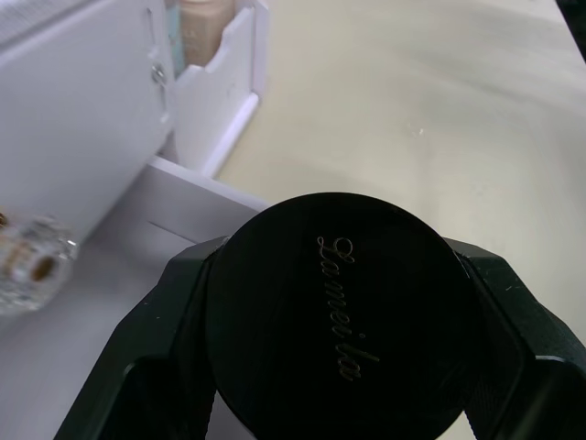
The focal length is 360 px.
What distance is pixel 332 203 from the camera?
0.252 feet

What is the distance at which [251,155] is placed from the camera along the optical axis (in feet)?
0.798

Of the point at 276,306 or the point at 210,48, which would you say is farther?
the point at 210,48

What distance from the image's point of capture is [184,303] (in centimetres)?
6.3

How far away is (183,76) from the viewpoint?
16.5 cm

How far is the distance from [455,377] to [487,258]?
0.99 inches

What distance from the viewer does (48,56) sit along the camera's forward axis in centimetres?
7.8

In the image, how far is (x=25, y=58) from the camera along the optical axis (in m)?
0.074

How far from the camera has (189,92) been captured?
0.165 meters

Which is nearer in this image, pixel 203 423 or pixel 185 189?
pixel 203 423

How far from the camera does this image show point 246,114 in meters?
0.239

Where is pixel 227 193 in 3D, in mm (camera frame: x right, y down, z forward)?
(-23, -9, 129)

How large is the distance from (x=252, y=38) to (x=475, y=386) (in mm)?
214

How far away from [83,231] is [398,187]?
0.616 feet

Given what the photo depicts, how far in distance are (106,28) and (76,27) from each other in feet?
0.033

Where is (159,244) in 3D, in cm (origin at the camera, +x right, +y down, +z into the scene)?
(-5.7, 1.1, 15.5)

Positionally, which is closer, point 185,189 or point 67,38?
point 67,38

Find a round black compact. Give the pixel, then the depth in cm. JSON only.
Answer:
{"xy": [341, 317], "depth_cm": 6.7}
